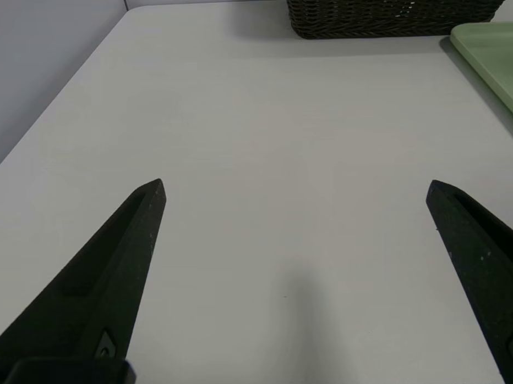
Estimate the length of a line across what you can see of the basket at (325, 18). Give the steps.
True size ≈ 23.9 cm
Edge pixels: (290, 19), (490, 19)
Size in pixels = 490 − 290 = 200 px
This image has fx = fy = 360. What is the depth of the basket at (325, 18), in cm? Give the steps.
Distance from the camera = focal length × true size / size in pixels = 360 × 23.9 / 200 = 43.0 cm
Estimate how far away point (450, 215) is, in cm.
10.6
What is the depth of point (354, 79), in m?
0.361
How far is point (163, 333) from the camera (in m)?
0.182
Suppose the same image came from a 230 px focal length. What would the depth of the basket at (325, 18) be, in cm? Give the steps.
Distance from the camera = focal length × true size / size in pixels = 230 × 23.9 / 200 = 27.5 cm
